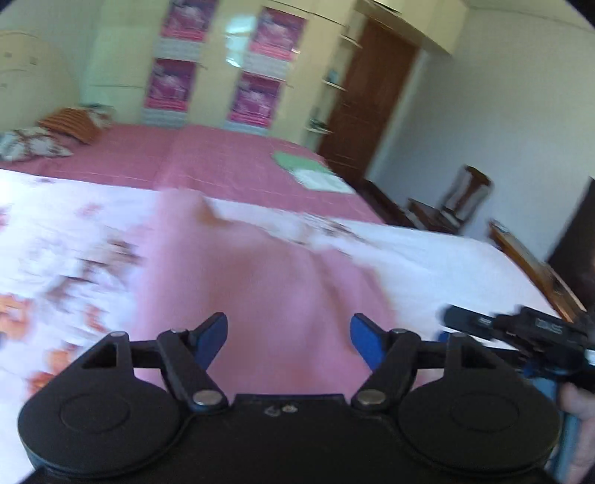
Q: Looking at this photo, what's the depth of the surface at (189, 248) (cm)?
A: It's about 23.3 cm away.
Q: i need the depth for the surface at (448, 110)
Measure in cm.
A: I'd estimate 223.5 cm.
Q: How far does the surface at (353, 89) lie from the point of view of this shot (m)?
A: It's 2.585 m away.
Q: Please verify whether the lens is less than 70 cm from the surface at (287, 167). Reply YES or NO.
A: NO
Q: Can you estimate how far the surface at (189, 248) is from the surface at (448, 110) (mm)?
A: Roughly 3016 mm.
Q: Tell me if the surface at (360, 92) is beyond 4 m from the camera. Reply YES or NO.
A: NO
